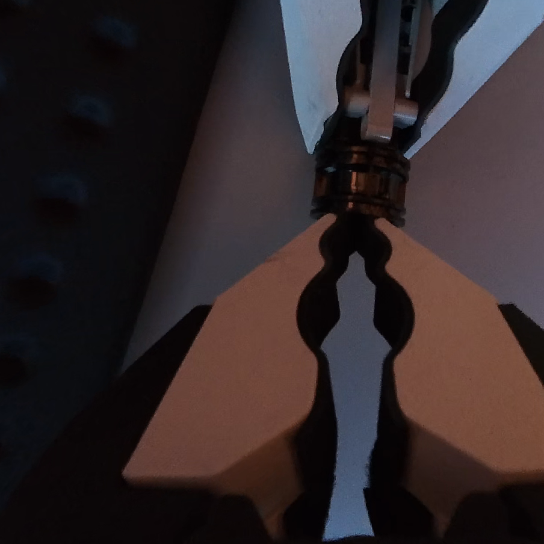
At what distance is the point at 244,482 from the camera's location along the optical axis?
0.069 m

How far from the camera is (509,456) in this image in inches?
2.46

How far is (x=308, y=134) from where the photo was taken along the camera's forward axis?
0.150 meters

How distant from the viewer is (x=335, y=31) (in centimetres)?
11.9

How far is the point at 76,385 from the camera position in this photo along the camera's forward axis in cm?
14.6

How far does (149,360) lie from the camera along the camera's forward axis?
8.8 cm

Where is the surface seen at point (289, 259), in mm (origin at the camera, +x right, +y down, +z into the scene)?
(5, -3, 108)

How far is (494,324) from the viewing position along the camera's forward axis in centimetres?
8.3

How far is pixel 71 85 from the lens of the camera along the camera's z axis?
13.2 cm

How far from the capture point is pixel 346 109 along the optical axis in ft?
0.454
